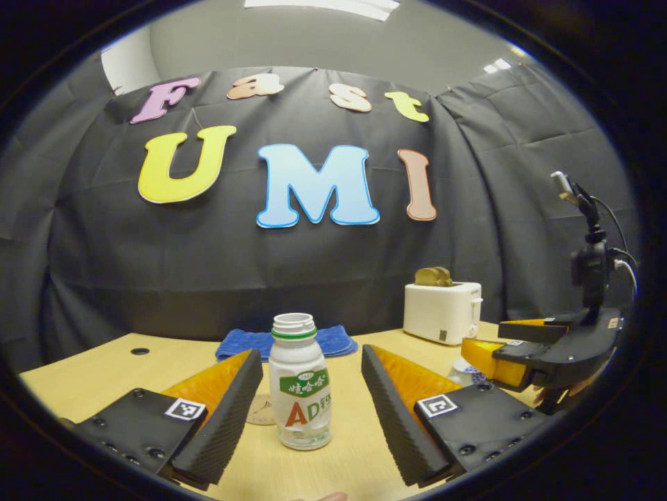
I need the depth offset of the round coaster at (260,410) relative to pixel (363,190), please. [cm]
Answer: -45.5 cm
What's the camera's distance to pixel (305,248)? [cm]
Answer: 64.2 cm
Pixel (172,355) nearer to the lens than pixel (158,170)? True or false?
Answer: True
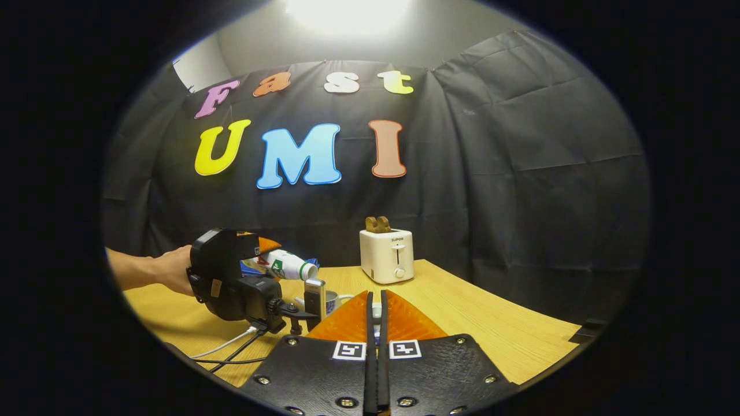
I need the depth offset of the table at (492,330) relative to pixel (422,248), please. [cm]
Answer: -58.2 cm
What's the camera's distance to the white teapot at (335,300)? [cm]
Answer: 28.0 cm
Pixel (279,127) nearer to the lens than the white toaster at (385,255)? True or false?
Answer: False
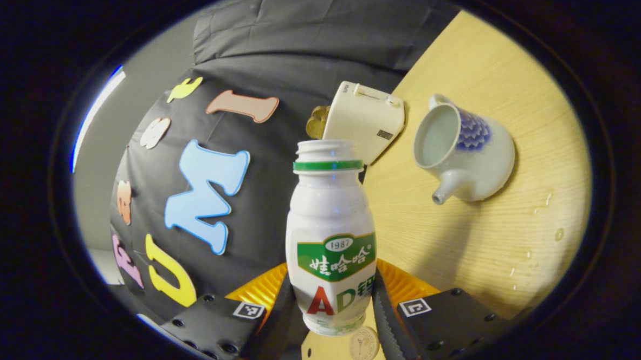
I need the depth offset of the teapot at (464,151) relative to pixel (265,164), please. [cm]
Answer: -46.3 cm
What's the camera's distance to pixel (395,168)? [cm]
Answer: 34.0 cm
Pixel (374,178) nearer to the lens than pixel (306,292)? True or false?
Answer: False
